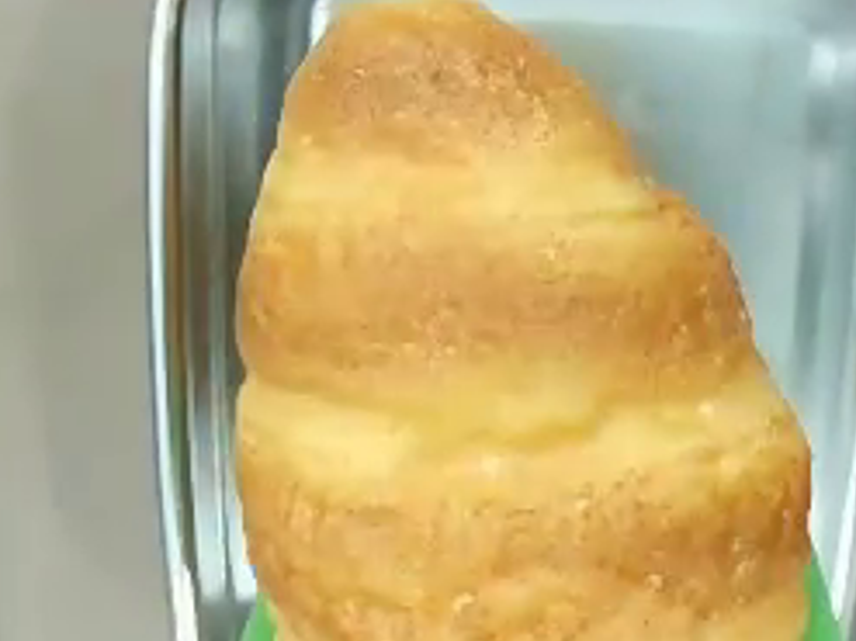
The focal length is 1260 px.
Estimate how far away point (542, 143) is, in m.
0.105
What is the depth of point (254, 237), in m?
0.108
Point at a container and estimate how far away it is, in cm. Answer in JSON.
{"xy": [836, 32], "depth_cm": 20.7}
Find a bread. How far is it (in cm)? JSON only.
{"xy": [521, 455], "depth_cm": 9.9}
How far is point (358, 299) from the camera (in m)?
0.101
